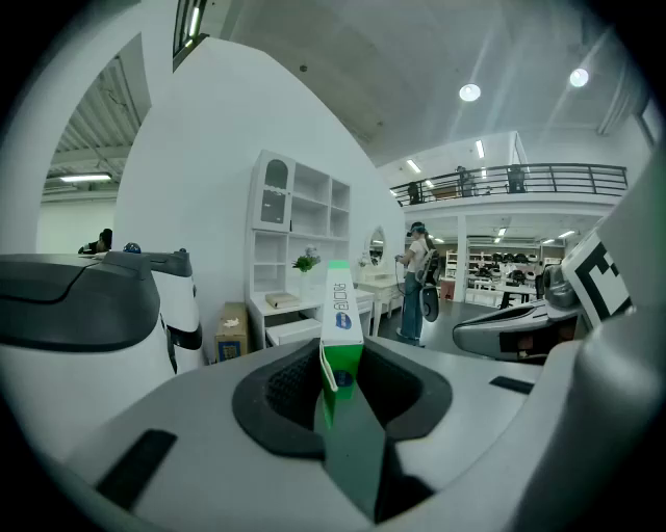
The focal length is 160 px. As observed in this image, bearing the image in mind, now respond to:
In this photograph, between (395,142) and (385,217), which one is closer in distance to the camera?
(385,217)

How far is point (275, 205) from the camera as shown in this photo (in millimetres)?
1142

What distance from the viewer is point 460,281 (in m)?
3.618

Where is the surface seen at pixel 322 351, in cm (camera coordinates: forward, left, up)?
(8.5, 0.7, -5.2)

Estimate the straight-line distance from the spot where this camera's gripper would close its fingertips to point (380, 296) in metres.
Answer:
1.833

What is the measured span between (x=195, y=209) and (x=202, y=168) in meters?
0.356

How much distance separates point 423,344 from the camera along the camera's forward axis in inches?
71.51

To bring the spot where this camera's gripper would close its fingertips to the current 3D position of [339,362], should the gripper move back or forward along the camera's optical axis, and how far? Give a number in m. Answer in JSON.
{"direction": "back", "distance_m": 0.020}

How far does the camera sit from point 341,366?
0.091m

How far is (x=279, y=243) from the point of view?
1372 mm

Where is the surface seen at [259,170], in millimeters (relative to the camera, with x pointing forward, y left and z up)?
(1028, 563, 713)

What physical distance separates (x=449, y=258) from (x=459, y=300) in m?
1.248

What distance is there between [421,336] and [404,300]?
0.642 meters

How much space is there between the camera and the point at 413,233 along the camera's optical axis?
2.031 m

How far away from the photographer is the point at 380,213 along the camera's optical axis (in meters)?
2.487

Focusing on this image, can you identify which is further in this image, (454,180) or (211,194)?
(454,180)

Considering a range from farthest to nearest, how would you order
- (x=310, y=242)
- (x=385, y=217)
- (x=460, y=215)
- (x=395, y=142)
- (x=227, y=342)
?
(x=395, y=142), (x=460, y=215), (x=385, y=217), (x=310, y=242), (x=227, y=342)

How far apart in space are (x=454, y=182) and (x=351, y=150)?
391.1 cm

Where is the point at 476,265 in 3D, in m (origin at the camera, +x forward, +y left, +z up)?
(3.528, -3.981, -0.030)

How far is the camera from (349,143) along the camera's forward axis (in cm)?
195.3

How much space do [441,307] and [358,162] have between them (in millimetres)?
3612

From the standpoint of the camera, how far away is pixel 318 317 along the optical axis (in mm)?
1071

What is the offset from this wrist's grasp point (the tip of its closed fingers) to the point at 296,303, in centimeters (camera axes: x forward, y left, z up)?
(86.5, 24.9, -20.0)

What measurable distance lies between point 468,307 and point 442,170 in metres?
4.141

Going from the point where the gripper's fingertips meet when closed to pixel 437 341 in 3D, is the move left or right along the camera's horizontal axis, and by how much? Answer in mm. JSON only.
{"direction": "right", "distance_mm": 1460}

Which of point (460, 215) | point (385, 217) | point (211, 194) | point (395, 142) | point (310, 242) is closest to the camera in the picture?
point (211, 194)

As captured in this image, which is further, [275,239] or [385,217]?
[385,217]
